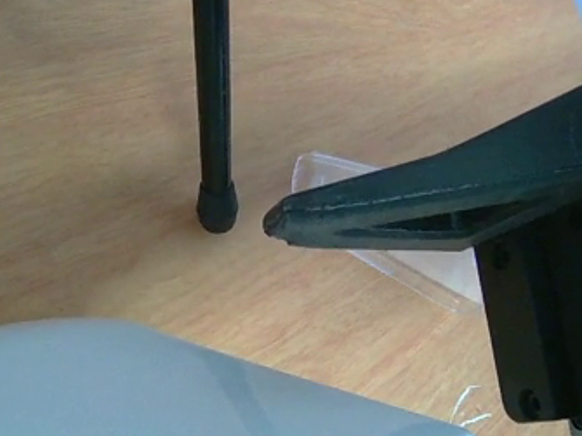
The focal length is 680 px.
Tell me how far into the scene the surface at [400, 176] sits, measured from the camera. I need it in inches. 5.2 inches
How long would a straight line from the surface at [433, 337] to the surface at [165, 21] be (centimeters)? 22.8 centimeters
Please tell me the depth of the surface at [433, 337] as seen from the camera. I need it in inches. 15.6 inches
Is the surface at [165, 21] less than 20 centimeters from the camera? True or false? false
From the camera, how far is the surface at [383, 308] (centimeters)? 37.7 centimeters
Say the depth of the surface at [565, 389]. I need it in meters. 0.166 meters
